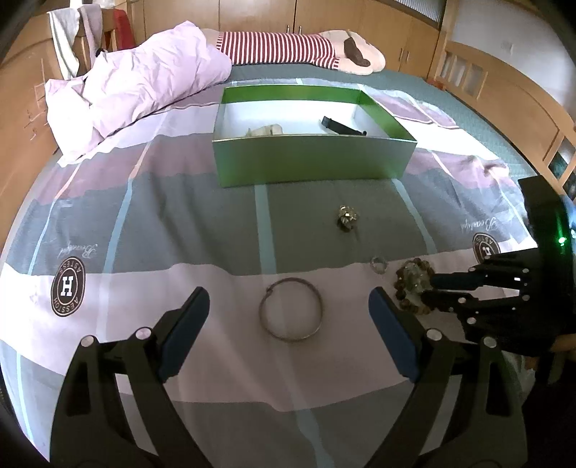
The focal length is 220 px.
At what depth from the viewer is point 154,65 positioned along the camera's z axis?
362 mm

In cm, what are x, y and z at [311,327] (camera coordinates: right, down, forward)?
(2.1, 8.8, 18.1)

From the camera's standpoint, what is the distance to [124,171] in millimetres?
285

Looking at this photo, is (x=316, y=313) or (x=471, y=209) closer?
(x=316, y=313)

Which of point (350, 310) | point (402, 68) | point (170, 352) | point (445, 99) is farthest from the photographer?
point (402, 68)

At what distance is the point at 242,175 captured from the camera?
0.861 ft

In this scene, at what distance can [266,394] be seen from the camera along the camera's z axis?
0.465 ft

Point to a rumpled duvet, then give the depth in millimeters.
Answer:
(143,83), 351 millimeters

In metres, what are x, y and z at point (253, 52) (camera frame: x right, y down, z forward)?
(-0.142, -0.724, 0.687)

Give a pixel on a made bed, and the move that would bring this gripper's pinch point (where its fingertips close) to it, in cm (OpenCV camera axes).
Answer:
(107, 223), offset (-24.2, -4.1, 9.4)

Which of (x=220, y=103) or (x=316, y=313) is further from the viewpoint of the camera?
(x=220, y=103)

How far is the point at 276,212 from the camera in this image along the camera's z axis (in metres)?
0.256

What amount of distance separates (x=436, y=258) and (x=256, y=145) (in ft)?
0.839

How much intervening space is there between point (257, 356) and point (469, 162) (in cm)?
59.0

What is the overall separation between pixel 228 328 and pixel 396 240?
0.209 metres

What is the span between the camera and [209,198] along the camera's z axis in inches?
10.30

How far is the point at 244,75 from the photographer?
0.618 meters

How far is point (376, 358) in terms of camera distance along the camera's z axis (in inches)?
6.44

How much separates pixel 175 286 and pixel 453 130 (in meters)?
0.809
